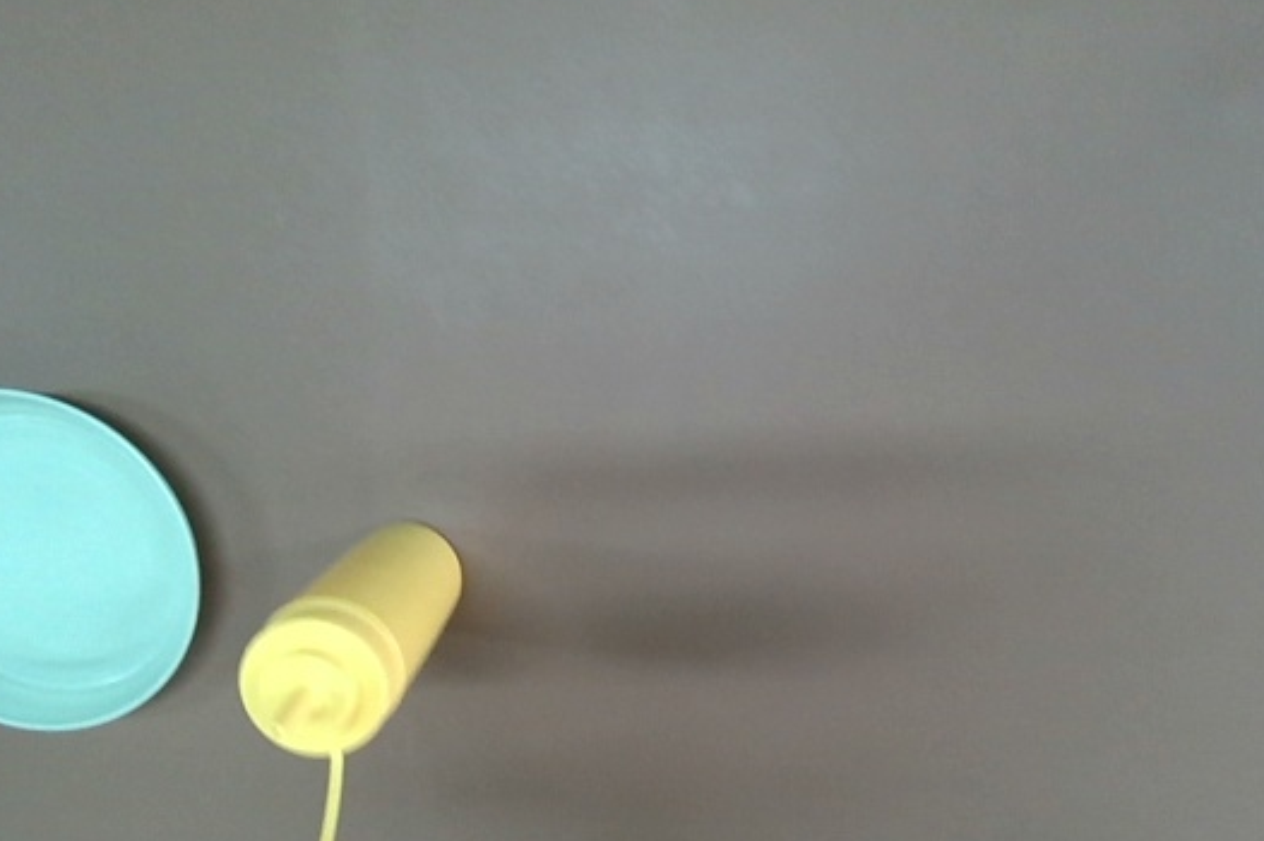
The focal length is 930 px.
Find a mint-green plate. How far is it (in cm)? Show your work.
Location: (42, 544)
Edge pixels: (44, 397), (44, 729)
Apparent size = 729 - 397 = 332 px
True size ≈ 19.6 cm
Depth = focal length · true size / apparent size = 930 · 19.6 / 332 = 54.9 cm
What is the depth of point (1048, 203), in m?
0.486
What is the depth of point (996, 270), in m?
0.495
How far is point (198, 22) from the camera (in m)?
0.469
